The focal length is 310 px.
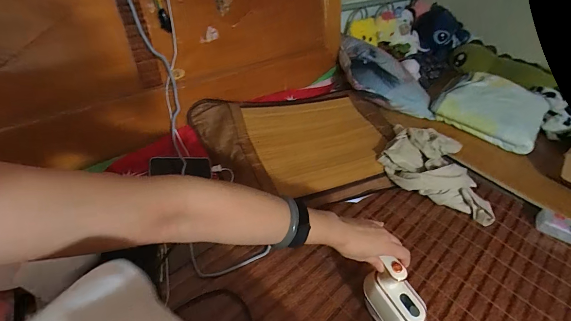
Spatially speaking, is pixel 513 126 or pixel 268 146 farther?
pixel 513 126

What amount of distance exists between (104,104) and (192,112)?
0.208 meters

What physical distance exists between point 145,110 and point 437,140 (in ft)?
2.645

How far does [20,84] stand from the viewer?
0.631 metres

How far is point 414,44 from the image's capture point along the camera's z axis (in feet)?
4.596

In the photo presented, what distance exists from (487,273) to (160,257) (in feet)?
2.236

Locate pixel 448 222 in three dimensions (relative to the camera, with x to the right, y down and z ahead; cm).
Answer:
(41.5, 15.9, 78.7)

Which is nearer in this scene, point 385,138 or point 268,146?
point 268,146

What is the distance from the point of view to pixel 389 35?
1.346 meters

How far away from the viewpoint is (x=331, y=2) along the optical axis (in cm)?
101.2

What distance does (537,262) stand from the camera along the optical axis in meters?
0.717

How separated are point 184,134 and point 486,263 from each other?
0.794 metres

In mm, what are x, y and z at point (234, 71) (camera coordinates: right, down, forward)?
(-146, -256, 885)

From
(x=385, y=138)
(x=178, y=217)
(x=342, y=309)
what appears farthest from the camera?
(x=385, y=138)

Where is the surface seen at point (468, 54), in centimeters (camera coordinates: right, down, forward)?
(84.2, -48.6, 142.1)

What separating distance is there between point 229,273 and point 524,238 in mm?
721

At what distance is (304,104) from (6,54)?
0.724 meters

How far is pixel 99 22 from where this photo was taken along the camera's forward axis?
65.5 centimetres

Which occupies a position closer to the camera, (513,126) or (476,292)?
(476,292)

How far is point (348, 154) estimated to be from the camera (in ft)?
2.892

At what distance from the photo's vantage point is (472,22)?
53.83 inches

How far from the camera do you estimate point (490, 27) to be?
134.7 cm

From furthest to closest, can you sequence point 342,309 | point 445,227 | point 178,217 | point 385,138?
point 385,138
point 445,227
point 342,309
point 178,217
